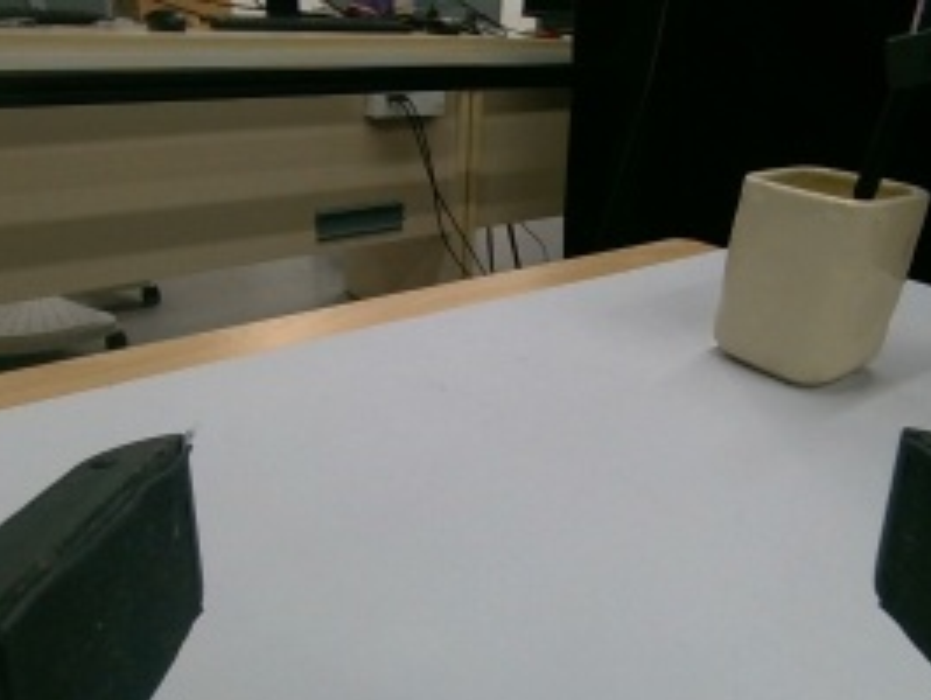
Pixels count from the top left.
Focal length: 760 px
The cup seen at column 820, row 246 lies at roughly 15.7 inches from the camera.
A grasp on the cup seen at column 820, row 246 requires a jaw opening of about 3.7 inches.
